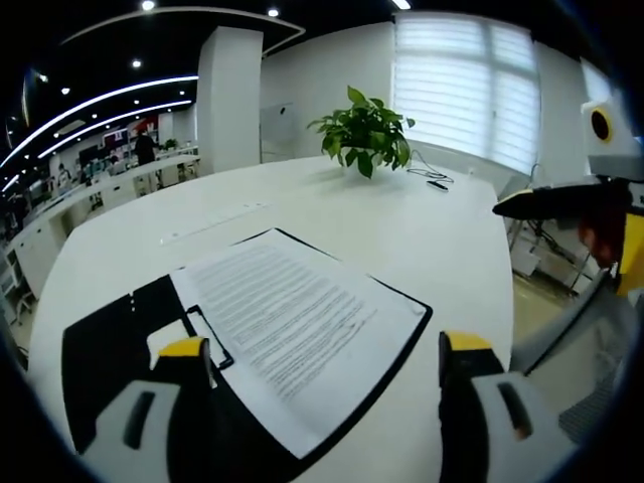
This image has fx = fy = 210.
How do the pages near (292, 322) and pixel (193, 124) compare, which is closer to the camera? Answer in JSON.

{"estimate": "pages near (292, 322)"}

What depth would a depth sensor at the camera report for pixel (436, 101) in mm? Answer in JSON.

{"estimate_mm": 1655}

What's the depth to pixel (321, 238) in mm? Answer in JSON.

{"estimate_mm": 384}

How far is the pages near (292, 322) from pixel (377, 398) in mm? Answer in JSON.

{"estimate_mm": 116}

For my depth test, please say which of pixel (364, 386) and pixel (255, 101) is the farther object. Answer in JSON.

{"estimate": "pixel (255, 101)"}

Pixel (377, 398) further away than pixel (183, 120)? Answer in JSON.

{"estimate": false}

I want to know how far pixel (321, 238) is from pixel (364, 386). Use mm. Answer in JSON.

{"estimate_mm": 273}

Tell me the distance between pixel (183, 120) and pixel (436, 101). Use mm. Answer in JSON.

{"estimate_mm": 6816}

